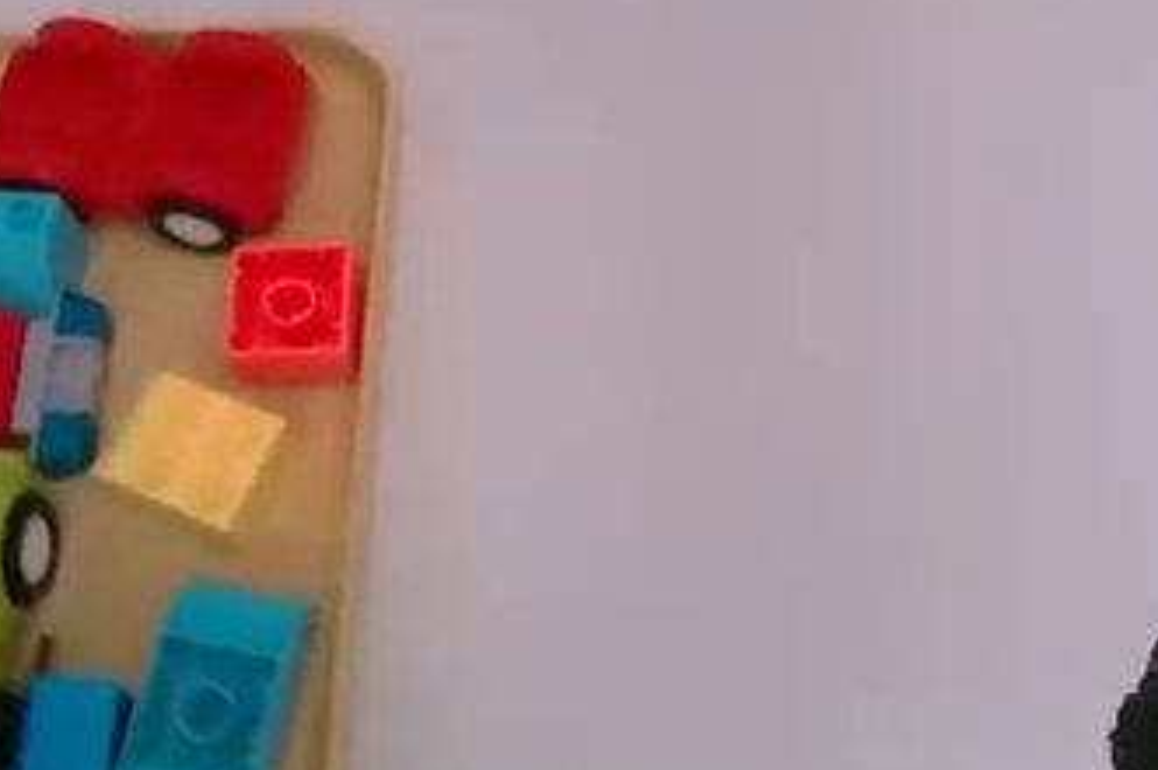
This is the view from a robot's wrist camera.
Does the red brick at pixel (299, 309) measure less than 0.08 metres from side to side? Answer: yep
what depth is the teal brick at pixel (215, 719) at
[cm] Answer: around 31.0 centimetres
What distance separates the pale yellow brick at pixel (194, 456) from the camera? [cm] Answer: around 34.3 centimetres
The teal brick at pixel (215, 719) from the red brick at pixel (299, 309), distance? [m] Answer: around 0.106 metres
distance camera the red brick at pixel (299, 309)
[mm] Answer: around 365 millimetres
